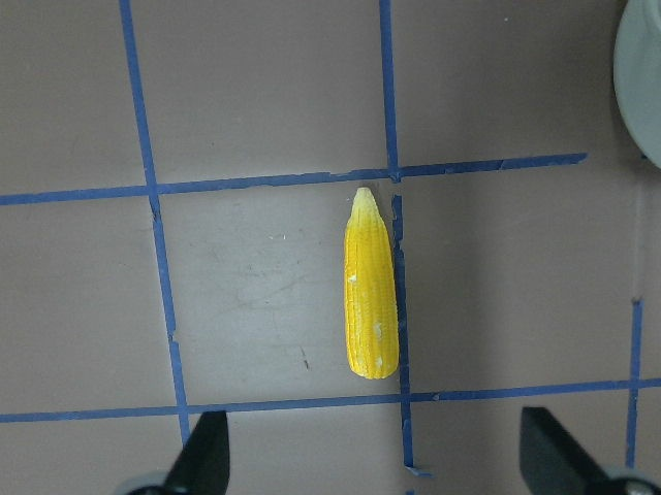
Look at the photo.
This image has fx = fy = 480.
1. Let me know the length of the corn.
about 18.0 centimeters
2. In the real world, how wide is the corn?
about 4.5 centimeters
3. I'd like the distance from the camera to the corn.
about 44.0 centimeters
